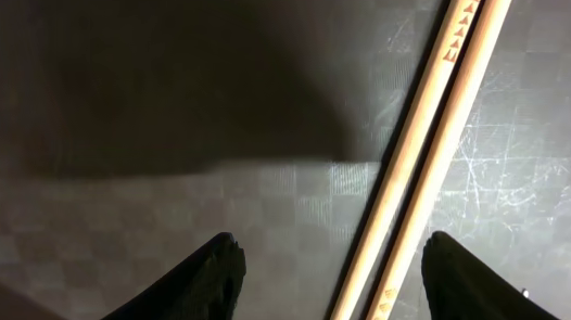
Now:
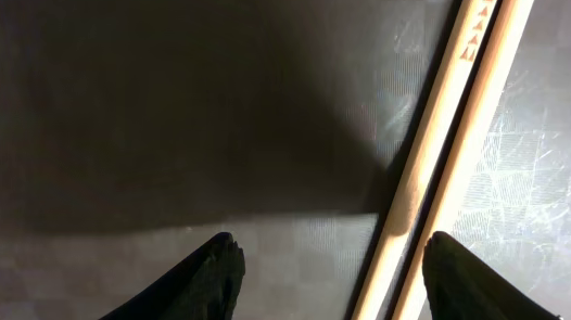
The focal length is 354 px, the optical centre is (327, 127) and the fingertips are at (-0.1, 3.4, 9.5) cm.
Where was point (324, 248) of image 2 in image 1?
[321, 222]
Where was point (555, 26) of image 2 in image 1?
[528, 35]
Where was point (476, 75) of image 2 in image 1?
[456, 74]
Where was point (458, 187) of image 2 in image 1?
[439, 171]
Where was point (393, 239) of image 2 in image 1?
[382, 216]
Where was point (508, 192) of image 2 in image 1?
[483, 177]
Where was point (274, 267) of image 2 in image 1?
[275, 238]
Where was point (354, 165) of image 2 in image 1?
[349, 149]
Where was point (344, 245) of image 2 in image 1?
[338, 220]
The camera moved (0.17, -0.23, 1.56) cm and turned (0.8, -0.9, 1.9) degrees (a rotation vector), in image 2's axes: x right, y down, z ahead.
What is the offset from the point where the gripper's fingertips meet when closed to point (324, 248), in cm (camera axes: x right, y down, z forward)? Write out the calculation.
Same point in image 1: (321, 222)
Lens distortion: small
Corrected for the turn = (321, 222) rotated by (-0.8, 0.9, -1.9) degrees = (330, 227)
Disparity in y = 227 - 248 = -21 px
Pixels from centre = 227 - 127 = 100 px
Depth = (focal length · move down - pixels from centre · move ahead) / disparity = (354 · (-0.23) - 100 · 1.56) / (-21) = (-81.42 - 156) / (-21) = -237.42 / (-21) = 11.3 cm
Right of the camera = (x - centre x) · depth / focal length = (324 - 327) · 11.3 / 354 = -0.1 cm
Down from the camera = (y - centre y) · depth / focal length = (248 - 127) · 11.3 / 354 = 3.9 cm
From the fingertips = (right, down, depth) - fingertips = (-0.1, 3.9, 11.3) - (-0.1, 3.4, 9.5) = (0.0, 0.5, 1.8) cm
Would closing now pinch that exact spot? maybe
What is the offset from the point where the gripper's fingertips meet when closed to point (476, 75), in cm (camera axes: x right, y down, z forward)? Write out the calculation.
Same point in image 1: (456, 74)
Lens distortion: small
Corrected for the turn = (456, 74) rotated by (-0.8, 0.9, -1.9) degrees = (460, 74)
Disparity in x = 460 - 476 = -16 px
Pixels from centre = 460 - 327 = 133 px
Depth = (focal length · move right - pixels from centre · move ahead) / disparity = (354 · 0.17 - 133 · 1.56) / (-16) = (60.18 - 207.48) / (-16) = -147.3 / (-16) = 9.2 cm
Right of the camera = (x - centre x) · depth / focal length = (476 - 327) · 9.2 / 354 = 3.9 cm
Down from the camera = (y - centre y) · depth / focal length = (75 - 127) · 9.2 / 354 = -1.4 cm
From the fingertips = (right, down, depth) - fingertips = (3.9, -1.4, 9.2) - (-0.1, 3.4, 9.5) = (4.0, -4.8, -0.3) cm
Would closing now pinch that exact spot? no
